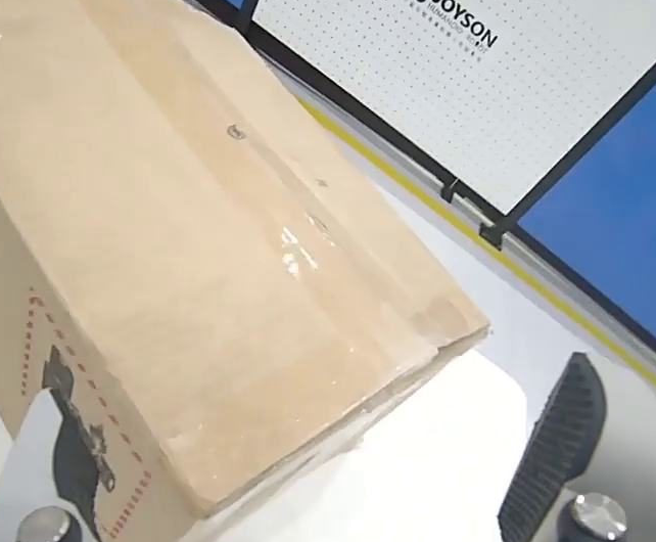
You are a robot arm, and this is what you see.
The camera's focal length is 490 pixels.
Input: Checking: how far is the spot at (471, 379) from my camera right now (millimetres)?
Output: About 536 millimetres.
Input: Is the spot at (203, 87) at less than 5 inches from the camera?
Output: No
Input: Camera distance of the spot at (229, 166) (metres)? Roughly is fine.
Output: 0.29 metres.
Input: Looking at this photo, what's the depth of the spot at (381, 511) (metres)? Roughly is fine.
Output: I'd estimate 0.38 metres.
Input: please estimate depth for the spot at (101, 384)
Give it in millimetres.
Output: The camera is 192 millimetres from the spot at (101, 384).
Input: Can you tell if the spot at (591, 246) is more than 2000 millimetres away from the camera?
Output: Yes
